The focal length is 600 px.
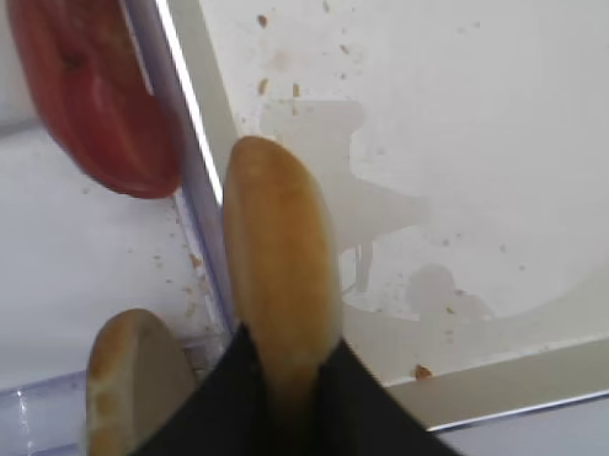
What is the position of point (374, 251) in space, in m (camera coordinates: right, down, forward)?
(0.028, 0.009, 0.238)

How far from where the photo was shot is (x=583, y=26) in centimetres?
22.2

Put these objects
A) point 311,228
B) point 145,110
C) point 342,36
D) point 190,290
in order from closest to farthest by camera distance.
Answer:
point 311,228 < point 145,110 < point 342,36 < point 190,290

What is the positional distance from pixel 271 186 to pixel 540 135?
0.511 ft

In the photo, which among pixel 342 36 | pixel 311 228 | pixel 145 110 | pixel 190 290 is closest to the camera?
pixel 311 228

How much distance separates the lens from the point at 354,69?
0.742ft

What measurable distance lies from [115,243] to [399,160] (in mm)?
118

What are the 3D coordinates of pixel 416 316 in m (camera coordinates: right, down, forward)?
(0.045, 0.035, 0.243)

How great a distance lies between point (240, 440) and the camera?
0.076 m

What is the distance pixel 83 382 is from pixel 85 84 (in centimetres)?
13.7

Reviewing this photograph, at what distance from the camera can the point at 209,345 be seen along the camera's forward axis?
249 millimetres

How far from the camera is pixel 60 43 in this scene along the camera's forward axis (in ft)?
0.552

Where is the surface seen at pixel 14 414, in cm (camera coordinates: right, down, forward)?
(-12.4, 8.0, 25.5)

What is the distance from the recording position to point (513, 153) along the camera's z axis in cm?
23.0

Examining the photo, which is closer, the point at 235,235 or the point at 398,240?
the point at 235,235

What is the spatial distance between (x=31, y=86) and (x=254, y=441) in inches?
5.51

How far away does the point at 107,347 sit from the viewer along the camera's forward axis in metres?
0.182

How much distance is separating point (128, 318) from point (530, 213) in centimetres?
15.3

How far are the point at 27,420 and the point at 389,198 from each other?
0.179 metres

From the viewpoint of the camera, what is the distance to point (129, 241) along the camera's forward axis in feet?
0.791

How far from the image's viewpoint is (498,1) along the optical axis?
22.1cm

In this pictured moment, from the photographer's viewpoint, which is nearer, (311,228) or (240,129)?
(311,228)

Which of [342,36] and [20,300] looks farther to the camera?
[20,300]
